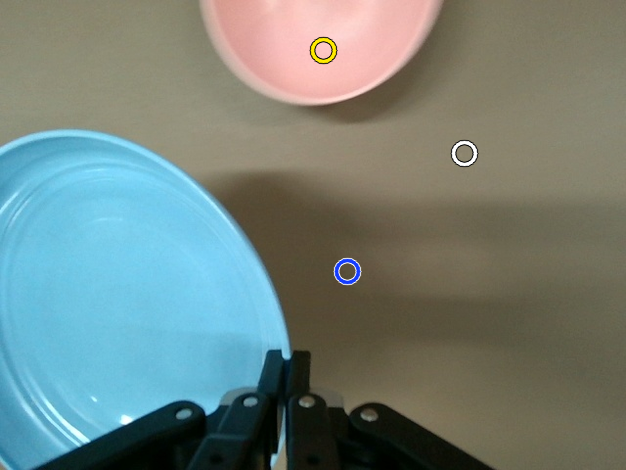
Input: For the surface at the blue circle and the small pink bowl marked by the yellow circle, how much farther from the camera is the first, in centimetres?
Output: 4.1 centimetres
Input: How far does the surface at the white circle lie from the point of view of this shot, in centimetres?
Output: 26.7 centimetres
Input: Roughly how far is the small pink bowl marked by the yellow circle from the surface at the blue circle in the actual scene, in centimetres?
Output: 16.1 centimetres
